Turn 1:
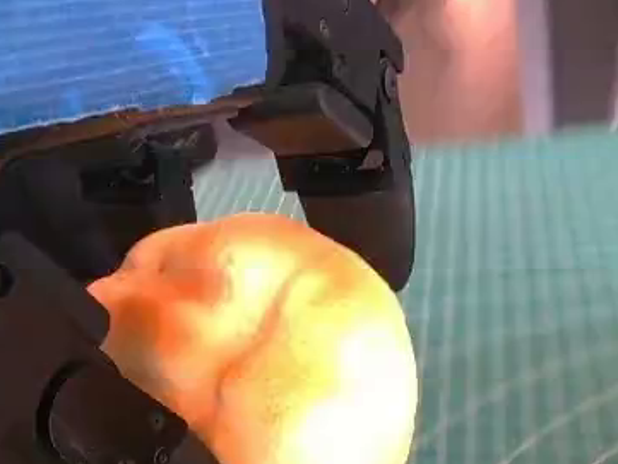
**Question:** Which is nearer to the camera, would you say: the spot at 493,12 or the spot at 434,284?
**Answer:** The spot at 434,284

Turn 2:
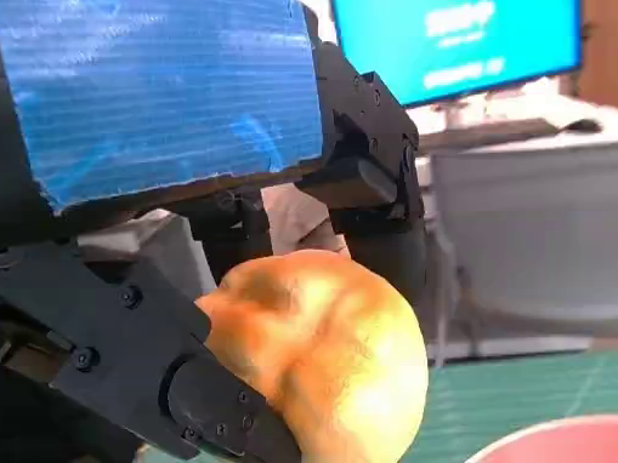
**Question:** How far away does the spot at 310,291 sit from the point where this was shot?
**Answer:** Roughly 11.6 cm

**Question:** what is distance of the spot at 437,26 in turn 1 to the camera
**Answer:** Roughly 226.4 cm

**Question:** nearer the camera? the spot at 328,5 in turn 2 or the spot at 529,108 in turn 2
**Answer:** The spot at 328,5 in turn 2

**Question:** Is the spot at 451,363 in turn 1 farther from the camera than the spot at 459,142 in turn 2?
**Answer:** No

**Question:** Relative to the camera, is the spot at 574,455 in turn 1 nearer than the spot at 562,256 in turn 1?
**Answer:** Yes

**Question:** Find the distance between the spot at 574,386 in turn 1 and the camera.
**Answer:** Roughly 25.0 cm

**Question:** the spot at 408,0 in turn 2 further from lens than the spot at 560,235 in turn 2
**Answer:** Yes

